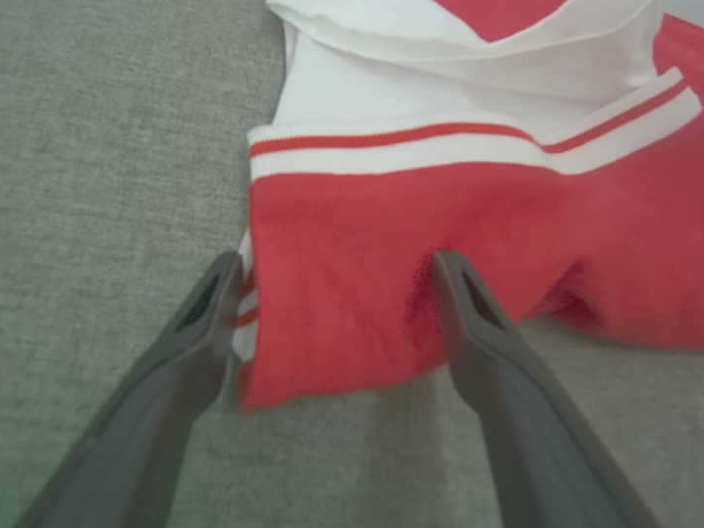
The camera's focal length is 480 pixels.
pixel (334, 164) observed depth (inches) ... 4.8
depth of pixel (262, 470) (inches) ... 3.6
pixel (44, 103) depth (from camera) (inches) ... 4.4
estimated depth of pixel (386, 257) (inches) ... 4.5
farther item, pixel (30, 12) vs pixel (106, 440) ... pixel (30, 12)
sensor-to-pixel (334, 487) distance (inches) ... 3.7
